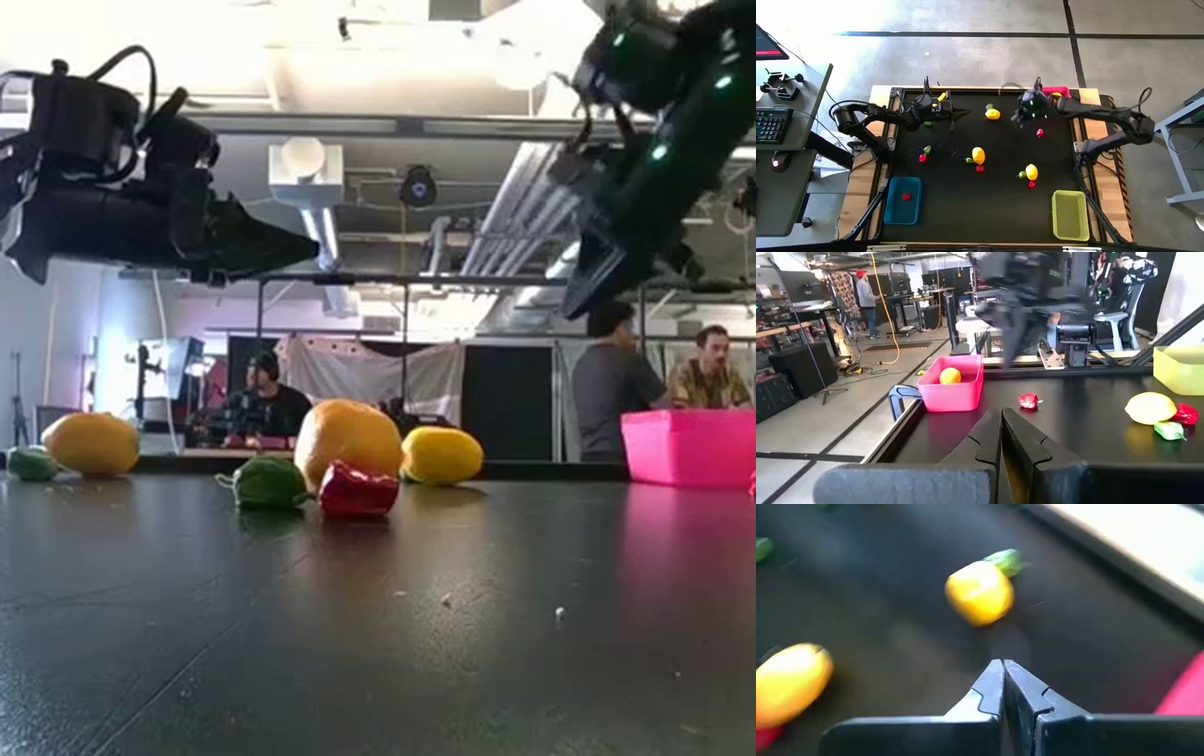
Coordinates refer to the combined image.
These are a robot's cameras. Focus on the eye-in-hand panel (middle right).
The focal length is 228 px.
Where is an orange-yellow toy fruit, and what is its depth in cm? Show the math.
Location: (950, 376)
Opposite edges: (940, 375), (960, 375)
Span in pixels = 960 − 940 = 20 px
True span ≈ 5.0 cm
Depth = focal length × true span ÷ span in pixels = 228 × 5.0 ÷ 20 = 57.0 cm
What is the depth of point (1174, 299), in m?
2.685
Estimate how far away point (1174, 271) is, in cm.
266.6
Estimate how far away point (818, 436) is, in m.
1.961
